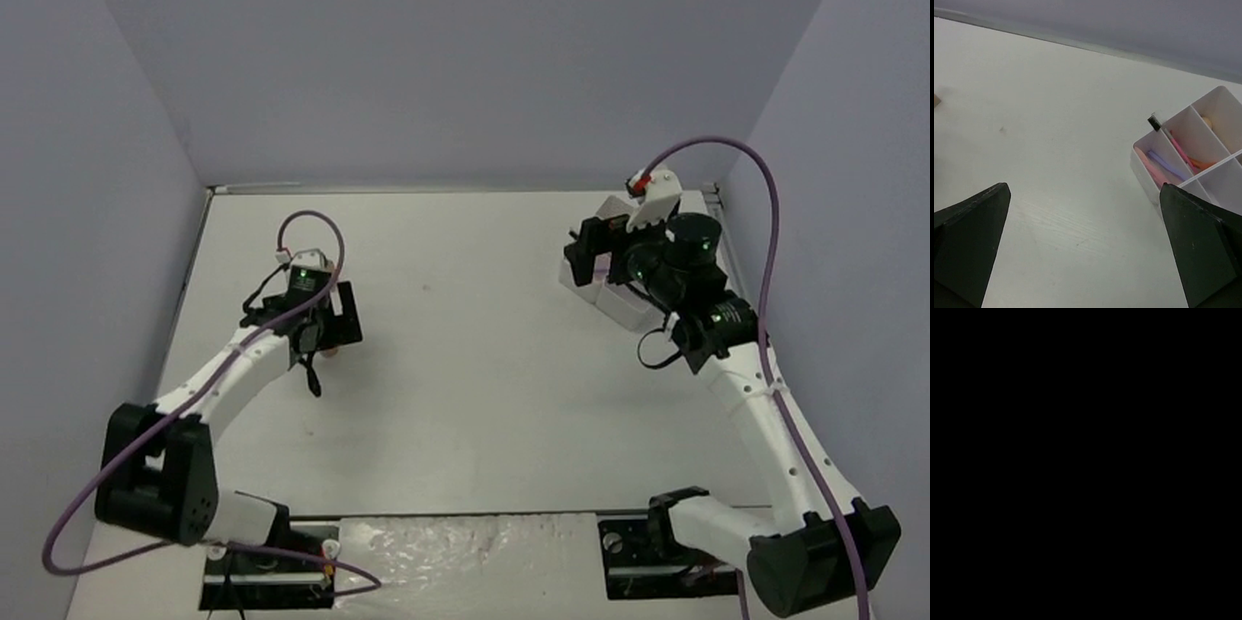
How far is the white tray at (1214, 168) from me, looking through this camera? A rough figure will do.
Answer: 34 centimetres.
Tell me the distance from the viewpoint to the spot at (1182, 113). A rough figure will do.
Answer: 38 centimetres.
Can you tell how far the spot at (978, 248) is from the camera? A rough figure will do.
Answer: 11 centimetres.
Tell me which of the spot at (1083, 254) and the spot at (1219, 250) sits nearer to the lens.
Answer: The spot at (1219, 250).
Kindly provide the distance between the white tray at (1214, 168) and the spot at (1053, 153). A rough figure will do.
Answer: 28 centimetres.
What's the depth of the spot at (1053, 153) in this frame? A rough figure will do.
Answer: 48 centimetres.
